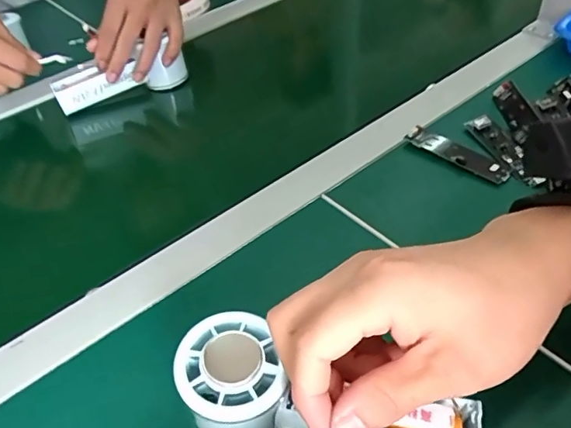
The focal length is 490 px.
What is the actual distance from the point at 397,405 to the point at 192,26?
596 mm

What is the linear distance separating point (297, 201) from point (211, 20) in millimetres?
382

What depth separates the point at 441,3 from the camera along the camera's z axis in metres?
1.566

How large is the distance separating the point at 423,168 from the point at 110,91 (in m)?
0.342

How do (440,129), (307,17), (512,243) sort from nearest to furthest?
(512,243), (440,129), (307,17)

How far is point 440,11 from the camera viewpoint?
157.6 cm

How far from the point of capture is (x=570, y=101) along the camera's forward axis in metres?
0.432

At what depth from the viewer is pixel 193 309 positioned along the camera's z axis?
346mm

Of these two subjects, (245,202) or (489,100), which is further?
(489,100)

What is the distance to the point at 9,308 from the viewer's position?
1.275m

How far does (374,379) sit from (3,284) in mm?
1256

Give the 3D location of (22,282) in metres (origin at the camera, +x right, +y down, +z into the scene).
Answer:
(-0.679, 0.177, 1.221)

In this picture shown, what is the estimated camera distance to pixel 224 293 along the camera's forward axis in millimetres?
357

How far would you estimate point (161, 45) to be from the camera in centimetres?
51.3

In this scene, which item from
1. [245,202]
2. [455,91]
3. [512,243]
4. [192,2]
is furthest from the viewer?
[192,2]

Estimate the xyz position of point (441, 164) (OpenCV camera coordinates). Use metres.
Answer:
(0.134, -0.042, 0.425)

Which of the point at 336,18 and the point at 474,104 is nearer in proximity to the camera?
the point at 474,104

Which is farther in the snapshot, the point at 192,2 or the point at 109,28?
the point at 192,2

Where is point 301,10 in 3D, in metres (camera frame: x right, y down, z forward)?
(0.025, -0.331, 0.791)

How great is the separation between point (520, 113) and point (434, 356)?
331mm

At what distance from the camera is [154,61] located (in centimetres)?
51.1

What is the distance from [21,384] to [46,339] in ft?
0.106

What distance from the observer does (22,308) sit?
1289mm
